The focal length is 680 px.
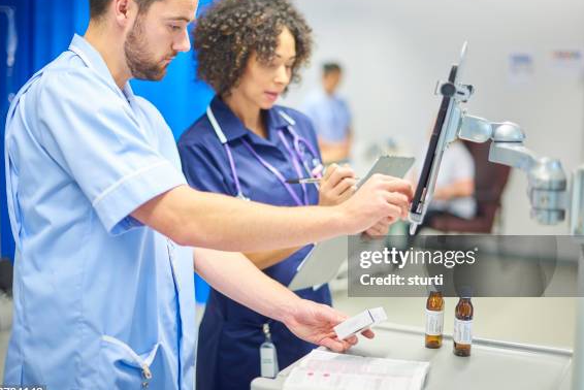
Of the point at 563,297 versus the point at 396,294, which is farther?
the point at 563,297

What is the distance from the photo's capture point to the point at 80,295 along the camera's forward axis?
127 centimetres

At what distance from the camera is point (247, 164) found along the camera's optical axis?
191 centimetres

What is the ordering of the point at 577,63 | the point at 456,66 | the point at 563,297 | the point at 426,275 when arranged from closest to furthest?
the point at 456,66 < the point at 426,275 < the point at 563,297 < the point at 577,63

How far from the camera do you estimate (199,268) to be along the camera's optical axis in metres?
1.63

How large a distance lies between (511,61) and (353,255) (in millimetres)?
3907

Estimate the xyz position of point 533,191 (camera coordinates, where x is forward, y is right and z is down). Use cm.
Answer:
(109, 39, -1)

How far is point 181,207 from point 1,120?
218 centimetres

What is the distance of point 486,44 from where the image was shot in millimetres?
5852

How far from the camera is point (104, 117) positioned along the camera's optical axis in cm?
121

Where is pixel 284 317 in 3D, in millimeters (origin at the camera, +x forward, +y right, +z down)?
(1579, -18, 283)

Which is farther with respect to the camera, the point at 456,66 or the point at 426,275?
the point at 426,275

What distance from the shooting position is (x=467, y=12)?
5907 millimetres

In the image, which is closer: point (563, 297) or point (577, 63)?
point (563, 297)

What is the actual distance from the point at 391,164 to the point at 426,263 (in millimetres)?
394

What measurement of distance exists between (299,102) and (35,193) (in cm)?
542

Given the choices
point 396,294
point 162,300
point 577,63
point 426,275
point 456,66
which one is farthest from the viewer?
point 577,63

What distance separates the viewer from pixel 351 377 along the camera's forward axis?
4.26ft

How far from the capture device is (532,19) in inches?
222

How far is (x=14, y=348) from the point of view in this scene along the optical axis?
1326 millimetres

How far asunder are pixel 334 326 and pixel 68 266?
591mm

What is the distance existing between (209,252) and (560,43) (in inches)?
189

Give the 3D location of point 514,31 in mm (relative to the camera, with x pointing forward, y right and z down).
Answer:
(5731, 1867, -1373)
